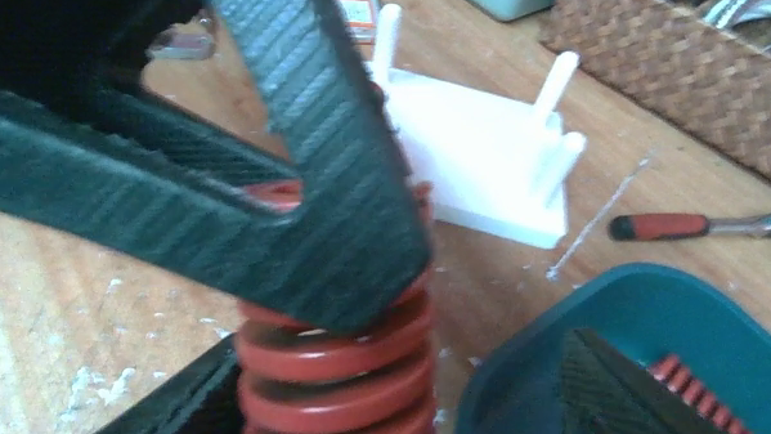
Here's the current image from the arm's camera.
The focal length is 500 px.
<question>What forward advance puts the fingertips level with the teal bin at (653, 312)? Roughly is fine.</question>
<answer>approx. 12 centimetres</answer>
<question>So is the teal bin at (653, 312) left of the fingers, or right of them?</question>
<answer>right</answer>
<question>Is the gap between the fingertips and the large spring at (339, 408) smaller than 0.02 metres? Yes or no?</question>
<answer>no</answer>
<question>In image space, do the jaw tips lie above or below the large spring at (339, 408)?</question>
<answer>above</answer>
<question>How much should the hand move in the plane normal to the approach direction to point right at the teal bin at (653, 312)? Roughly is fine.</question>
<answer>right: 12 centimetres / down: 10 centimetres</answer>
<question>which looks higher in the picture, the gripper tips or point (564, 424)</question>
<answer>the gripper tips</answer>
